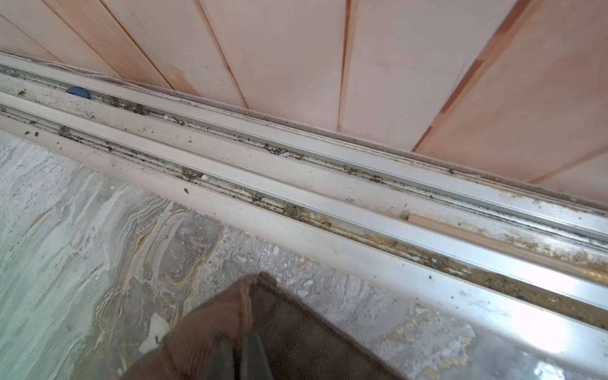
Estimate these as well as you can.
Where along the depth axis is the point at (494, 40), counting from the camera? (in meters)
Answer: Approximately 0.129 m.
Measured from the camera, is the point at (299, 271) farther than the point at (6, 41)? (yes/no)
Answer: No.
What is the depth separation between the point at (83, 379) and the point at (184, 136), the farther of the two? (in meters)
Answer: Approximately 0.072 m.
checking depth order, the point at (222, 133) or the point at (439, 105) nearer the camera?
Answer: The point at (439, 105).
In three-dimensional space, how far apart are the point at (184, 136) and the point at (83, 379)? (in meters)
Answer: Approximately 0.163 m.
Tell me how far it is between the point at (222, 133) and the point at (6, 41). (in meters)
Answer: Approximately 0.233 m.
